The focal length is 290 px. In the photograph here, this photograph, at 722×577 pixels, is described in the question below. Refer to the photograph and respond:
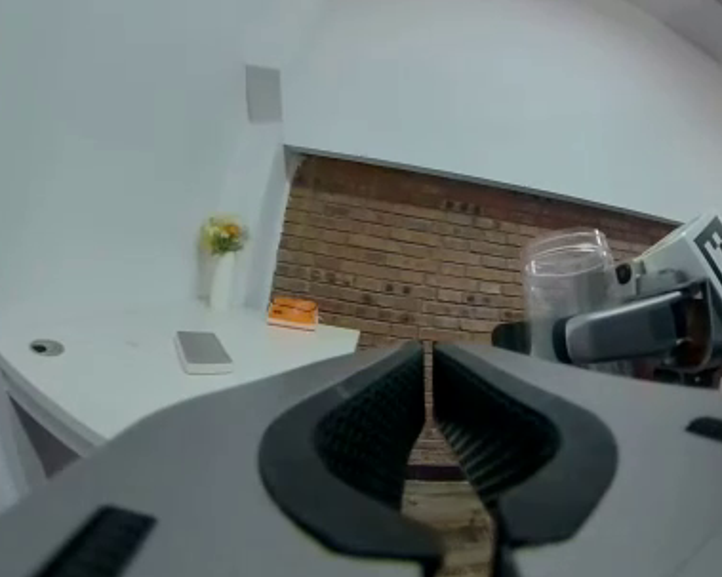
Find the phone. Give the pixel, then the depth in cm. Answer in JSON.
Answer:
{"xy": [206, 351], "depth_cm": 60.7}

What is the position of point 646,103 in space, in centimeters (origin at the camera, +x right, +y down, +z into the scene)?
(158.8, -95.6, 87.6)

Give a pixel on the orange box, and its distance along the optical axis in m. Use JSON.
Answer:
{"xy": [294, 313], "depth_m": 0.962}

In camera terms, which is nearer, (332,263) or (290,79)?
(290,79)

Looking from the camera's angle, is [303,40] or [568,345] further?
[303,40]

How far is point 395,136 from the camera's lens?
1030 mm

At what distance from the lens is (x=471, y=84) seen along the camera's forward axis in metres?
0.970

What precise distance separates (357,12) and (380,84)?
17.50 inches

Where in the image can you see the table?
(107,362)

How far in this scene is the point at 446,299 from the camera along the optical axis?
4.020ft

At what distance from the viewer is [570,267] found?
150 millimetres

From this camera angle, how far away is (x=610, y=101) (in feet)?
2.973

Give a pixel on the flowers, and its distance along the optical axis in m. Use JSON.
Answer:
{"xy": [221, 240], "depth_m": 0.925}

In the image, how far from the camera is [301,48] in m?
0.904

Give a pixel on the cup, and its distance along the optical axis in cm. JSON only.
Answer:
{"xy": [568, 278], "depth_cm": 15.0}

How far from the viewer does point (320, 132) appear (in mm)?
1052

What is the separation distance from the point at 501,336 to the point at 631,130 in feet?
5.467

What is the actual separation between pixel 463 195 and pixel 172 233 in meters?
1.119

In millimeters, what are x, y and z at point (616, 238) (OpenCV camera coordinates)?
(1302, -183, 1112)

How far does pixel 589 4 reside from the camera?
0.814m

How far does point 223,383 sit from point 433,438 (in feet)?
3.490
